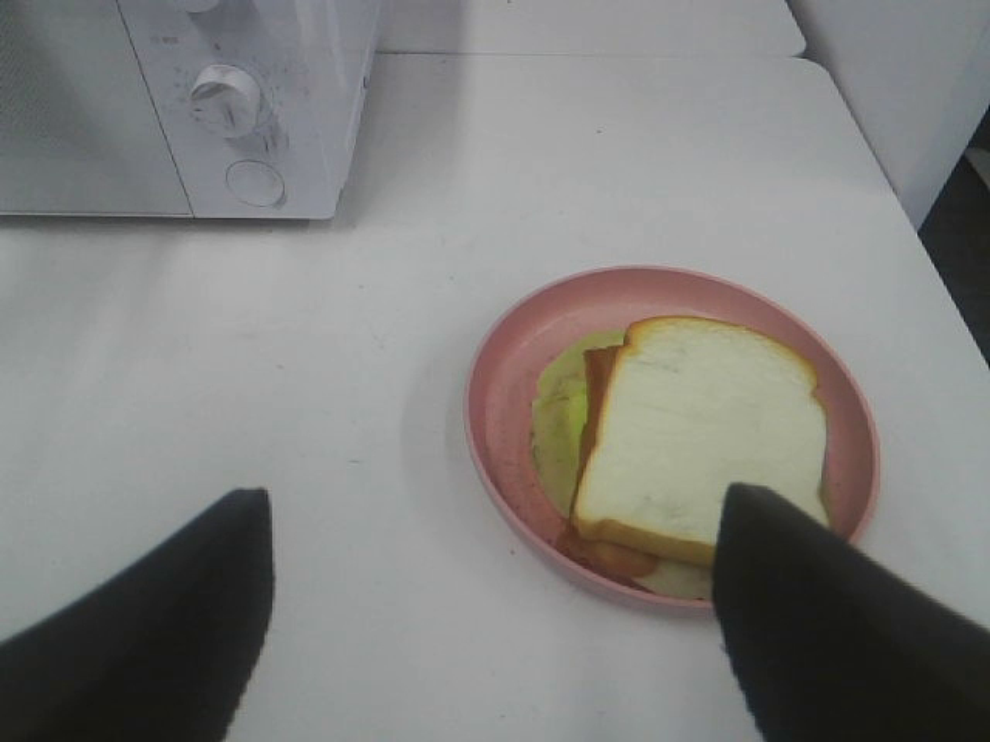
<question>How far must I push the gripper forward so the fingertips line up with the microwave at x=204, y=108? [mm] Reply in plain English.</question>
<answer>Still 352 millimeters.</answer>
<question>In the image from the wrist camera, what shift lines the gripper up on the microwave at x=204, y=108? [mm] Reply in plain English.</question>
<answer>Translate 154 millimeters left and 39 millimeters up.</answer>
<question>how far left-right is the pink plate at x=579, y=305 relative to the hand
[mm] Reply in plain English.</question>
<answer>58 millimeters right, roughly.</answer>
